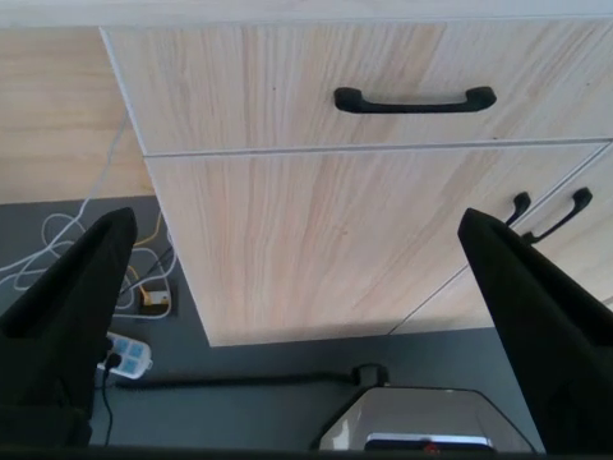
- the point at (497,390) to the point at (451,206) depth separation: 52.5 centimeters
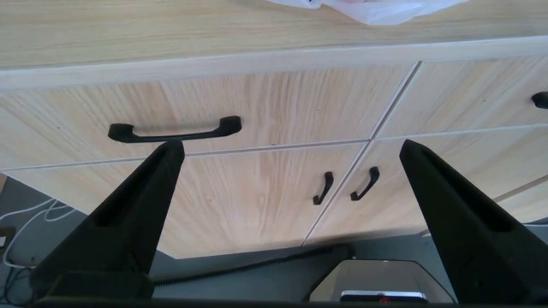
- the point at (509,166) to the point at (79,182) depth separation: 14.0 centimeters
